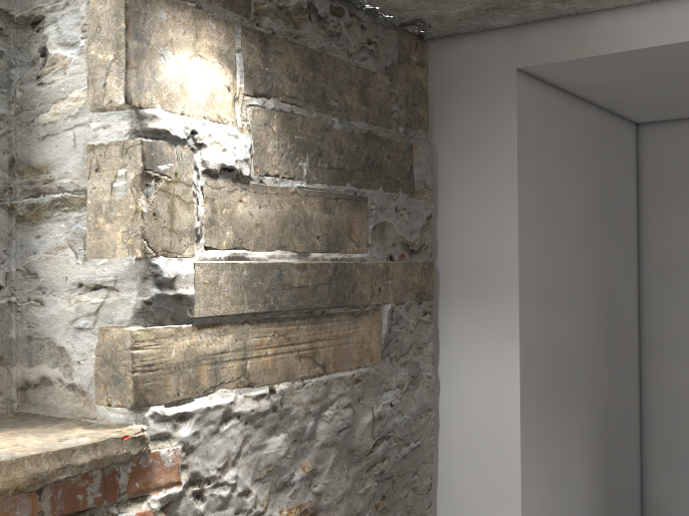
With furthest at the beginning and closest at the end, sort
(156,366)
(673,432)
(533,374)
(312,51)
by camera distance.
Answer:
(673,432), (533,374), (312,51), (156,366)

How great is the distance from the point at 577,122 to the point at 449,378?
1081 mm

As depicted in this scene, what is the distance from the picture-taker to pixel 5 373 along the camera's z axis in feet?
6.48

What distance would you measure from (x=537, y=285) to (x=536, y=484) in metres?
0.64

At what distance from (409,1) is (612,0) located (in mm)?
577

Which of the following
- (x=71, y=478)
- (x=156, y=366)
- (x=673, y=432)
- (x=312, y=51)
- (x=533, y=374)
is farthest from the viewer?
(x=673, y=432)

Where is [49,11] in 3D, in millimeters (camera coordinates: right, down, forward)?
(-654, -547, 1944)

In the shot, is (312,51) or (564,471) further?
(564,471)

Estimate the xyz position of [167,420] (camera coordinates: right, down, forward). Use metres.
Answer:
(-0.38, 0.34, 1.87)

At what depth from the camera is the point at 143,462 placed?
1798 mm

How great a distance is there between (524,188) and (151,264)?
1.42m

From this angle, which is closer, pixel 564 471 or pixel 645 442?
pixel 564 471

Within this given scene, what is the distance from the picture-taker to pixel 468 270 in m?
2.89

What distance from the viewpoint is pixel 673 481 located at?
3870 millimetres

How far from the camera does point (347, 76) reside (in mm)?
2504

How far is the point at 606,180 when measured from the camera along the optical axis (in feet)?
11.7

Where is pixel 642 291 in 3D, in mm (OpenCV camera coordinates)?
(1291, 146, 3939)

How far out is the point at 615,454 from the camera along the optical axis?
11.9ft

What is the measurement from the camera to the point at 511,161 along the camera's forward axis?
281cm

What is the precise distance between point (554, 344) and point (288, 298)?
120 centimetres

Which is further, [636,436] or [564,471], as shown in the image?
[636,436]

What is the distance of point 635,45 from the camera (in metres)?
2.61

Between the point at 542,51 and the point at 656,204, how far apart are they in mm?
1423
